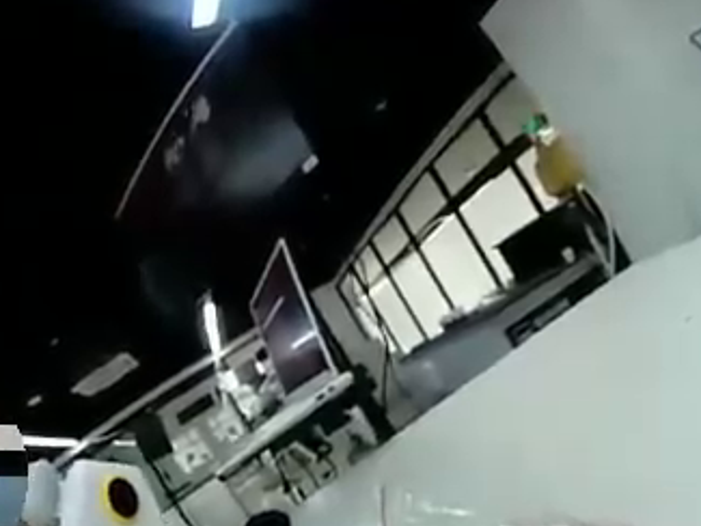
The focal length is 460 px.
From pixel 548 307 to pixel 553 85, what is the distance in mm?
1417

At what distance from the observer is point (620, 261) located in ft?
8.12

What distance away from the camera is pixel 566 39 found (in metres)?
2.36

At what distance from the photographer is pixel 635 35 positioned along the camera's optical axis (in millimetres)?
2056

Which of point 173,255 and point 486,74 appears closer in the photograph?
point 173,255

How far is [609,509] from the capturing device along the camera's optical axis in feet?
0.63

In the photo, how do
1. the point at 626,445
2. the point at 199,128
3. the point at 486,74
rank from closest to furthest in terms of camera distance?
the point at 626,445 → the point at 199,128 → the point at 486,74

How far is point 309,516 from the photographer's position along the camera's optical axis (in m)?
0.56

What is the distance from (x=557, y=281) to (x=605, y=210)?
58.4 cm

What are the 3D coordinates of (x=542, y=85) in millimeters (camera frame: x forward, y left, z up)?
(2586, -1126, 1188)

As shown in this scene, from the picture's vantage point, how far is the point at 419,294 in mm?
5320

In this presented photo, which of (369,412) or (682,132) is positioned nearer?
(369,412)

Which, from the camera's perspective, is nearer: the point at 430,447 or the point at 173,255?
the point at 430,447

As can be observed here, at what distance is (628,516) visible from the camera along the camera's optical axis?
174 mm

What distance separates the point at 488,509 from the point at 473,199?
4.20 metres

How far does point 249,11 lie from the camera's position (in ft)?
7.64

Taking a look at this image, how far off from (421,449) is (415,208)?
4576 millimetres

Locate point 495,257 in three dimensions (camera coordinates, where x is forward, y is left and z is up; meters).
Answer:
(4.261, -1.384, 0.068)

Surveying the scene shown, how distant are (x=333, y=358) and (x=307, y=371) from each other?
0.385 ft

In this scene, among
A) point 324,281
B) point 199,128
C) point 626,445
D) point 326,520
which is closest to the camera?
point 626,445

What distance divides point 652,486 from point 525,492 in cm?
11.0

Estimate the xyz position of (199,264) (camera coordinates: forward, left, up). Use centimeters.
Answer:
(88.8, 30.6, 0.8)

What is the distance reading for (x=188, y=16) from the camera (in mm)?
2075
